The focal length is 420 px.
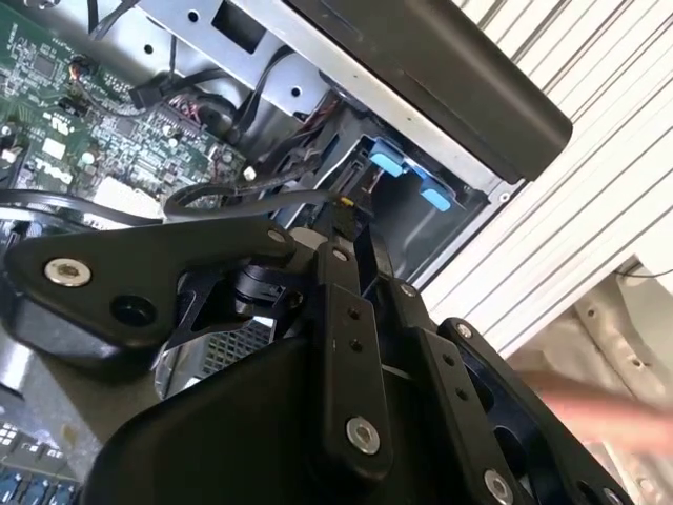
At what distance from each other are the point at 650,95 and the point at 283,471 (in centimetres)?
42.7

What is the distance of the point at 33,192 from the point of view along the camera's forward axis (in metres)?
0.193

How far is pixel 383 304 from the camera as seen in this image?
0.121 m

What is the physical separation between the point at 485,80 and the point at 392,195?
0.129 metres

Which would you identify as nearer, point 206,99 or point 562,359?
point 206,99

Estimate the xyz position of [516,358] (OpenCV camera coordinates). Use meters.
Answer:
(0.279, 0.164, 0.635)

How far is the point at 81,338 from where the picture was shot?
61 mm

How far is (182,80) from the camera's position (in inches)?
10.92

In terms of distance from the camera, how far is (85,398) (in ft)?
0.200

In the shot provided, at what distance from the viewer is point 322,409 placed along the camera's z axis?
6.5 centimetres

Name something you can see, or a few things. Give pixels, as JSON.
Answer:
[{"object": "small dark plug", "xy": [345, 197]}]

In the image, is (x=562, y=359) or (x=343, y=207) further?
(x=562, y=359)

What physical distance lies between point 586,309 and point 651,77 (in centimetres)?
36.9

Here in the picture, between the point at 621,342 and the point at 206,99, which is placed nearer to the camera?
the point at 206,99

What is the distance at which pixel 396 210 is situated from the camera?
0.277m

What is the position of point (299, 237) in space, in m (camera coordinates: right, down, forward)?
(-0.011, -0.004, 0.123)

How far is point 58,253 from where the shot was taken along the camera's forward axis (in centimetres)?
6.9

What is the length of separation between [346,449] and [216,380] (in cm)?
2.5
